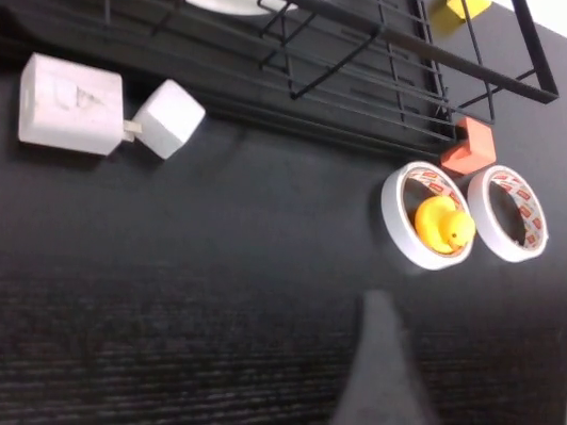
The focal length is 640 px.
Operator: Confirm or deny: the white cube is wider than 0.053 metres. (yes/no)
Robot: no
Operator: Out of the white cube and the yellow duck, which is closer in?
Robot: the white cube
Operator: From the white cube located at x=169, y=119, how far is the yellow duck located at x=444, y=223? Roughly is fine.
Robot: ~0.25 metres
